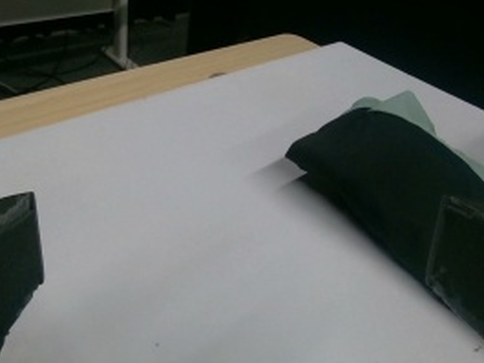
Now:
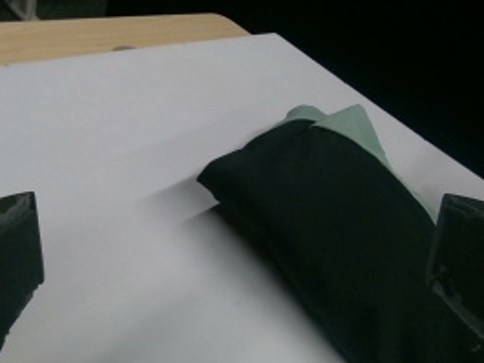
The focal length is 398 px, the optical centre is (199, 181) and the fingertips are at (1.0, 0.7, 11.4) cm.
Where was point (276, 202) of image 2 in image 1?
[344, 163]
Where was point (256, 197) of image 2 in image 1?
[329, 162]
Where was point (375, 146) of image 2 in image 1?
[426, 121]
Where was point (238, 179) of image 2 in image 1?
[316, 152]
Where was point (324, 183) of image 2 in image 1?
[379, 149]
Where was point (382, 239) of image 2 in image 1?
[430, 185]
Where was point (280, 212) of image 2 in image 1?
[347, 170]
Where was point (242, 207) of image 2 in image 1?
[320, 170]
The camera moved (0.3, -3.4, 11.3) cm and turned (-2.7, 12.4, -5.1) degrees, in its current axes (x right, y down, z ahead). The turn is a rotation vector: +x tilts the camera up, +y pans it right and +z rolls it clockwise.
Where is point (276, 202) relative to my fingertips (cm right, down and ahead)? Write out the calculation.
Match in image 1: (344, 163)
Lens distortion: small
Without the rotation = (344, 163) rotated by (2.7, -12.4, 5.1) degrees = (254, 154)
Parallax in y = 154 - 202 = -48 px
Pixels from centre = 154 - 181 = -27 px
Depth = (focal length * move down - pixels from centre * move ahead) / parallax = (398 * (-3.4) - (-27) * 11.3) / (-48) = (-1353.2 - (-305.1)) / (-48) = -1048.1 / (-48) = 21.8 cm
Right of the camera = (x - centre x) * depth / focal length = (276 - 199) * 21.8 / 398 = 4.2 cm
Down from the camera = (y - centre y) * depth / focal length = (202 - 181) * 21.8 / 398 = 1.2 cm
Offset = (right, down, depth) - fingertips = (4.2, 1.2, 21.8) - (1.0, 0.7, 11.4) = (3.2, 0.5, 10.4) cm
Between the fingers? no
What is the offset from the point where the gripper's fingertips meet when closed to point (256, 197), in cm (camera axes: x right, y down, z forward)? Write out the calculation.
Match in image 1: (329, 162)
Lens distortion: small
Without the rotation = (329, 162) rotated by (2.7, -12.4, 5.1) degrees = (241, 152)
Parallax in y = 152 - 197 = -45 px
Pixels from centre = 152 - 181 = -29 px
Depth = (focal length * move down - pixels from centre * move ahead) / parallax = (398 * (-3.4) - (-29) * 11.3) / (-45) = (-1353.2 - (-327.7)) / (-45) = -1025.5 / (-45) = 22.8 cm
Right of the camera = (x - centre x) * depth / focal length = (256 - 199) * 22.8 / 398 = 3.3 cm
Down from the camera = (y - centre y) * depth / focal length = (197 - 181) * 22.8 / 398 = 0.9 cm
Offset = (right, down, depth) - fingertips = (3.3, 0.9, 22.8) - (1.0, 0.7, 11.4) = (2.3, 0.2, 11.4) cm
Between the fingers? no
